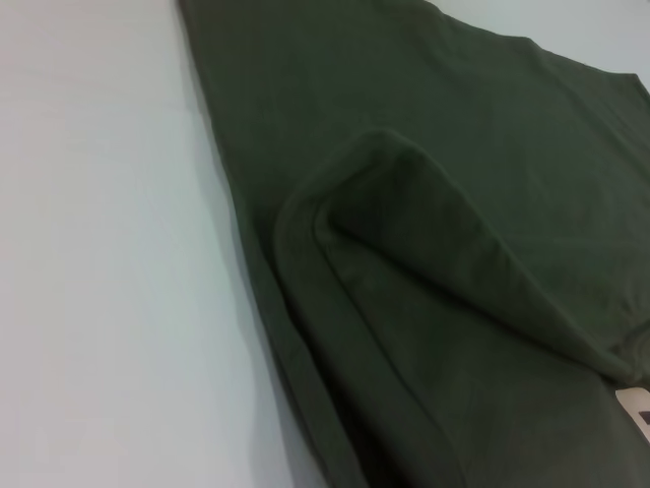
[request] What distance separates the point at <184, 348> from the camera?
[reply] Approximately 21.7 centimeters.
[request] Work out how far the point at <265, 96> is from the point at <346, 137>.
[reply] The distance is about 5.0 centimeters.
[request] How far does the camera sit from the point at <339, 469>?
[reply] It's 21.1 centimeters away.
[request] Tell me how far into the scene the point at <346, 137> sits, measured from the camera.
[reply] Somewhere near 34.8 centimeters.
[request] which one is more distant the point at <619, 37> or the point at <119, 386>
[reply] The point at <619, 37> sits farther back.
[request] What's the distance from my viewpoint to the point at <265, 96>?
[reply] The point at <265, 96> sits about 33.8 centimeters away.
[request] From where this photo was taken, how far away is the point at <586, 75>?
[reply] The depth is 60.7 centimeters.
